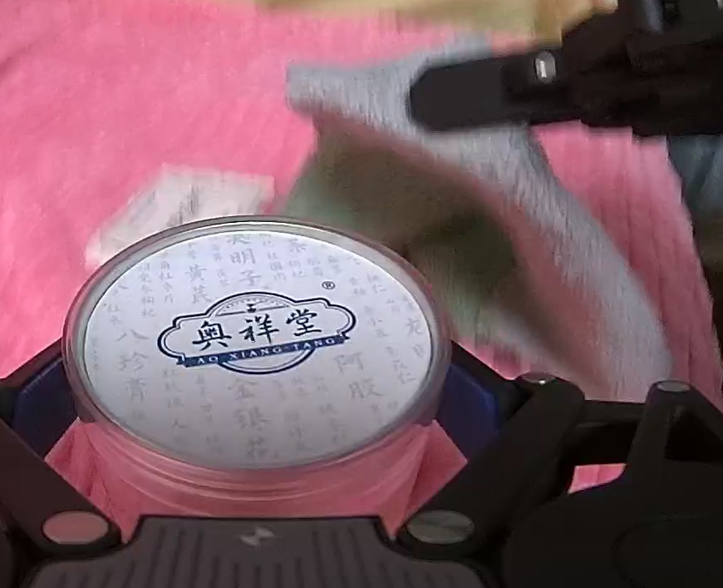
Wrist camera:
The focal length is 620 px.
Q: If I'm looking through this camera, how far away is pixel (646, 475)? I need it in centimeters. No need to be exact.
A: About 7 centimeters.
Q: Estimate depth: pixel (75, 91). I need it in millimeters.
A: 400 millimeters.
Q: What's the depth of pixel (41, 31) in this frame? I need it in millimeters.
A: About 475 millimeters from the camera.
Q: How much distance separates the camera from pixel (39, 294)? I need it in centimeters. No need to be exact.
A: I'd say 25 centimeters.
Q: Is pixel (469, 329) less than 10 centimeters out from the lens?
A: No
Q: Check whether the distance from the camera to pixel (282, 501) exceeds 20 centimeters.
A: No
